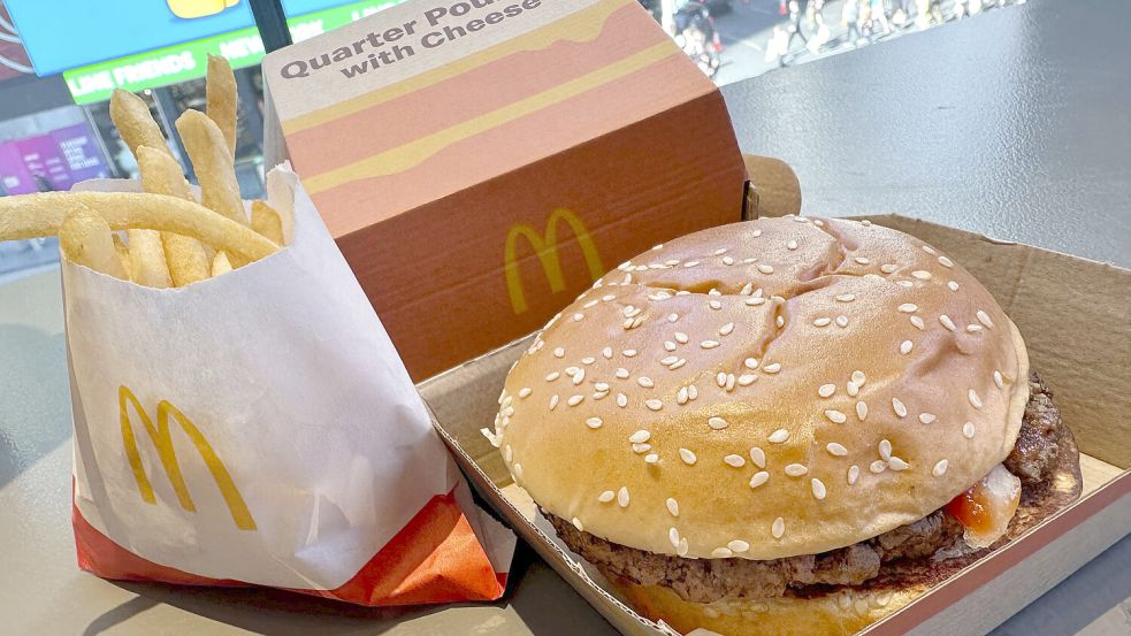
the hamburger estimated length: 109 millimeters.
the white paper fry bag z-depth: 202 millimeters.
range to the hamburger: 194 millimeters.
